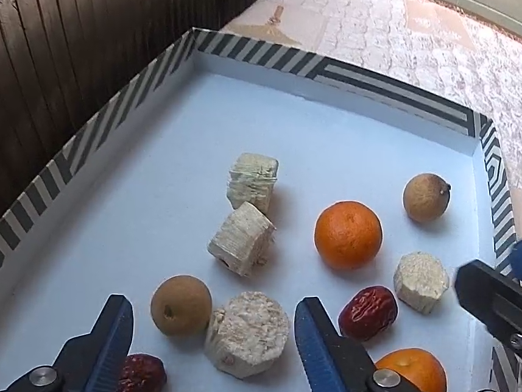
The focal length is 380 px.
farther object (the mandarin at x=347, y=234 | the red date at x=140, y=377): the mandarin
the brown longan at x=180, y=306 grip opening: 24 mm
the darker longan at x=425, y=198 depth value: 168 mm
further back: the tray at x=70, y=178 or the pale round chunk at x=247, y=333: the tray
